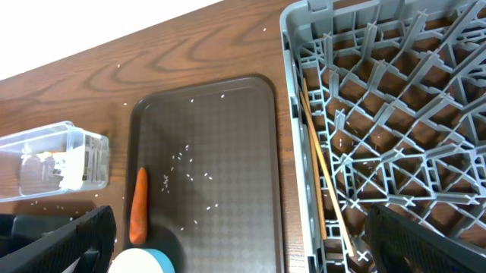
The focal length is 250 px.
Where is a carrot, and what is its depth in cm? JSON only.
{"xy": [139, 224], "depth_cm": 44.0}
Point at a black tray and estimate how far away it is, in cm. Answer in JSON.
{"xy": [223, 124], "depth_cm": 44.4}
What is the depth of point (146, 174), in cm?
47.5
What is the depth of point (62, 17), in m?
0.522
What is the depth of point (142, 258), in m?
0.405
